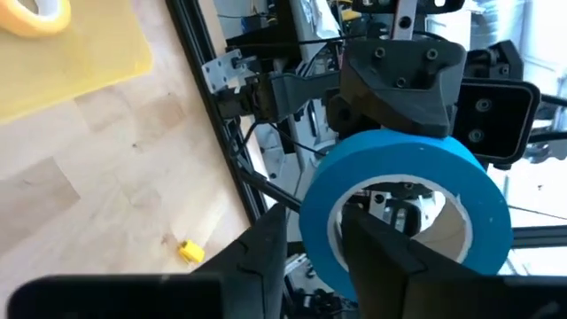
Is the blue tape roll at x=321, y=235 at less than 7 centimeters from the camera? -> No
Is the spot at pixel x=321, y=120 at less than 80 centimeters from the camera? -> No
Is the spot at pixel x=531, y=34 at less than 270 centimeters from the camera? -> No
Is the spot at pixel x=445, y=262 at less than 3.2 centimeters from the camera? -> No
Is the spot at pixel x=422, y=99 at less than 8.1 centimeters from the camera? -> No
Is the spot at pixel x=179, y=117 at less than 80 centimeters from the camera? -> Yes
